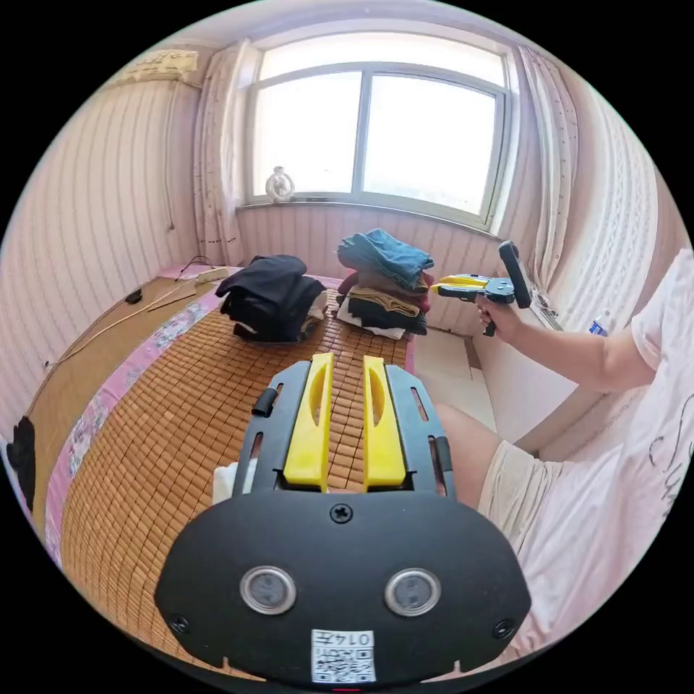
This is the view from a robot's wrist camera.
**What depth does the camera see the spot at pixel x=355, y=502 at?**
The depth is 48 millimeters.

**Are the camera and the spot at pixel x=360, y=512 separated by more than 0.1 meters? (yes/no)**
no

